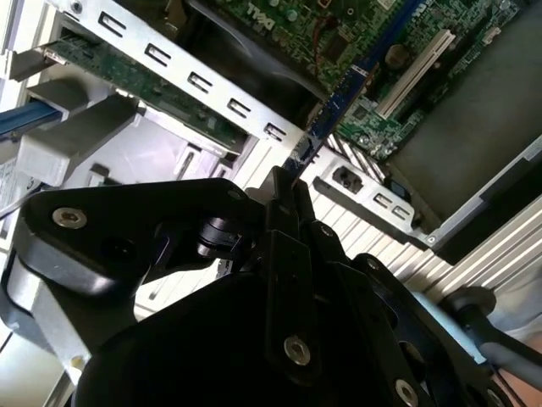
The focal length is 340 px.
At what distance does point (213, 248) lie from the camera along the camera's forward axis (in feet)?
0.343

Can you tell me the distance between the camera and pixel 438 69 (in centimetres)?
30.2

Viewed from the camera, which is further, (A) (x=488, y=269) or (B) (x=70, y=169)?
(A) (x=488, y=269)

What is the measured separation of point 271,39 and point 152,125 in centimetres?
14.3

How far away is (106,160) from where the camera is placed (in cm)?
35.6

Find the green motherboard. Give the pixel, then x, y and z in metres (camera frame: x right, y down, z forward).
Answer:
(399, 50), at (0.114, -0.135, 0.294)

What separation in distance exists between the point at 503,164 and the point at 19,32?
1.056 feet

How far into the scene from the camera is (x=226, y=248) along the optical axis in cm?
10.7

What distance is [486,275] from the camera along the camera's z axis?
45.2cm

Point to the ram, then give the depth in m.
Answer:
[339,102], 0.143 m

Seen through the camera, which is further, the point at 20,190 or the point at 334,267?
the point at 20,190

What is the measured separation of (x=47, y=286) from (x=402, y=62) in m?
0.320

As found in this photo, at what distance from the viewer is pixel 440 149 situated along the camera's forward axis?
290 millimetres

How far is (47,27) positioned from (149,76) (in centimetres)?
7.7

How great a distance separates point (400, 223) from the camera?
0.664 feet

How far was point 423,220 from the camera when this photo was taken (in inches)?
10.26

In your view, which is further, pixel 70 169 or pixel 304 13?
pixel 304 13

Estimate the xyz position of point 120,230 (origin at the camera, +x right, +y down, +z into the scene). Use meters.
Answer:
(-0.034, 0.006, 0.075)

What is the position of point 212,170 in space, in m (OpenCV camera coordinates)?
(-0.062, -0.034, 0.359)
